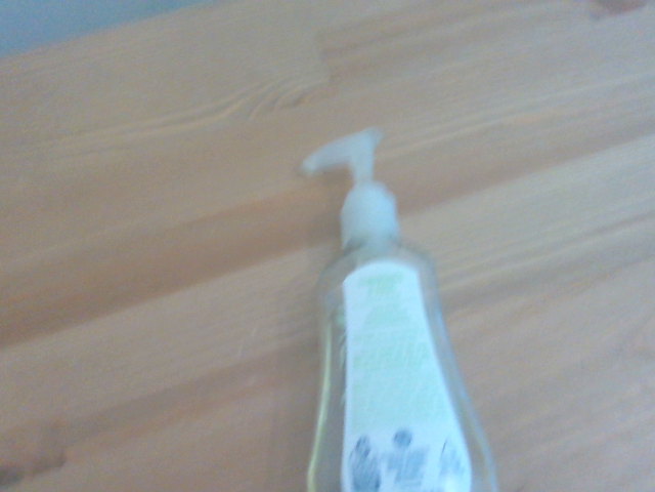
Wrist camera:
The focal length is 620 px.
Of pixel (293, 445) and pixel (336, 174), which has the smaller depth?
Pixel (293, 445)
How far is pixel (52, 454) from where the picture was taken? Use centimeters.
About 26.2 cm
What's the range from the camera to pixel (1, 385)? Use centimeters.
About 27.8 cm
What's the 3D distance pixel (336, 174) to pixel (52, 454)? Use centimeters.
About 18.6 cm
